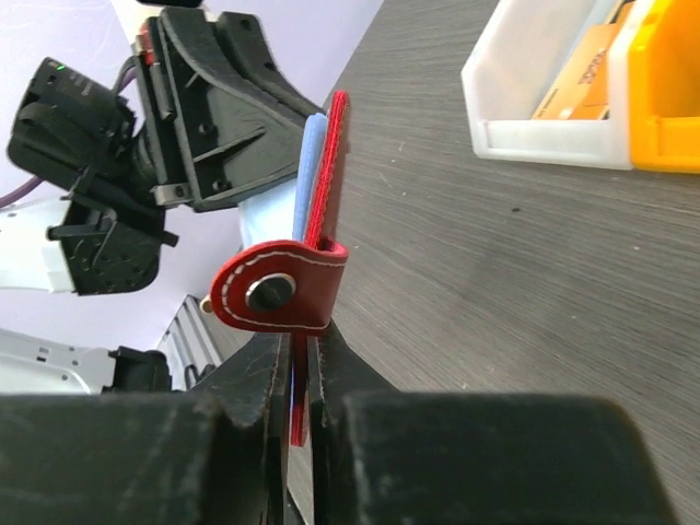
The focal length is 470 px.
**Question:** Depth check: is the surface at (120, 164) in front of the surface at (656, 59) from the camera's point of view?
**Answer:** No.

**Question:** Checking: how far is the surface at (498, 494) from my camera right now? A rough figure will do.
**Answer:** Approximately 3 cm.

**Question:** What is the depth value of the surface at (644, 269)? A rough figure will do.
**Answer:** Approximately 28 cm.

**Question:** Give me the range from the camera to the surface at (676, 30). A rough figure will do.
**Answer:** Approximately 26 cm.

